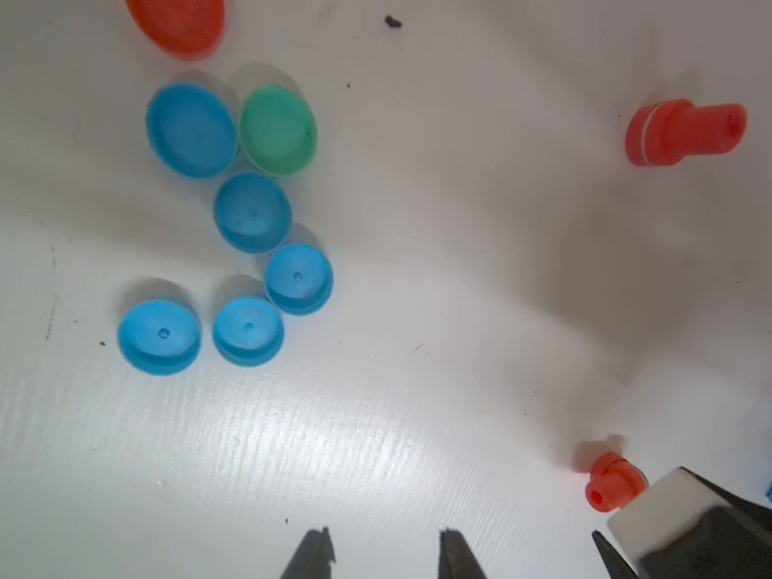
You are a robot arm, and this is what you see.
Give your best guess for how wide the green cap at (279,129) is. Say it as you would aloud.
twenty-six millimetres
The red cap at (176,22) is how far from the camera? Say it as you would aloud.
one hundred thirteen millimetres
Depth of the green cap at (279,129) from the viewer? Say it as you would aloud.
one hundred twenty-nine millimetres
